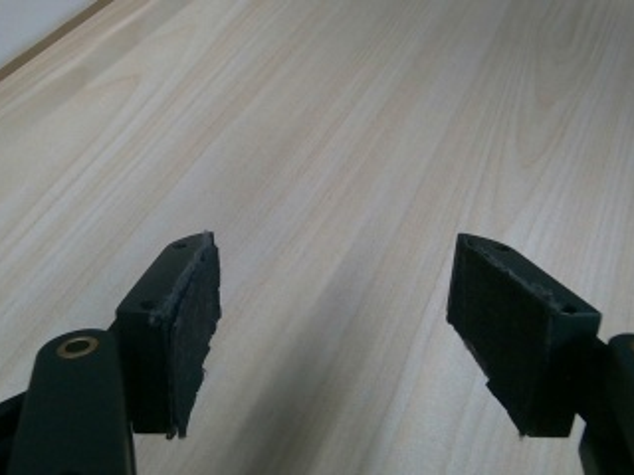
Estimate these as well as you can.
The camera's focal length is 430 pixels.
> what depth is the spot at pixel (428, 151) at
About 19.2 cm.
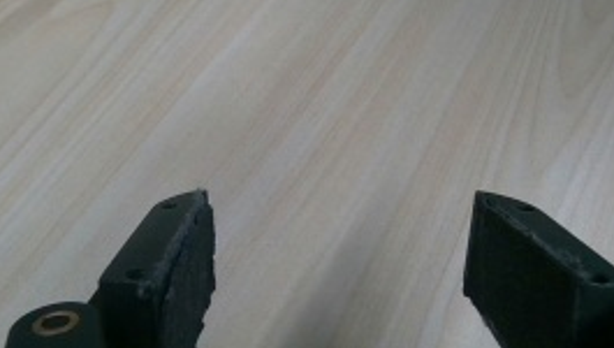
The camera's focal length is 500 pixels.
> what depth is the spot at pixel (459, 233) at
About 16.1 cm.
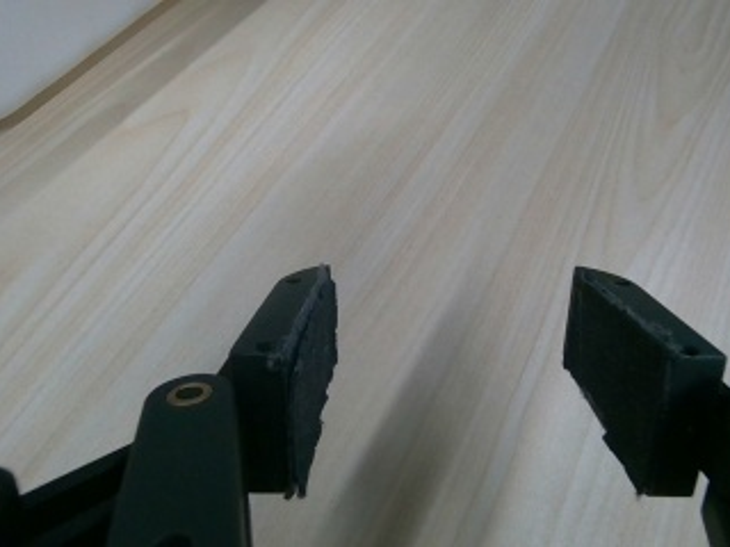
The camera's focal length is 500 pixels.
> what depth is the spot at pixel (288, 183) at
About 18.1 cm.
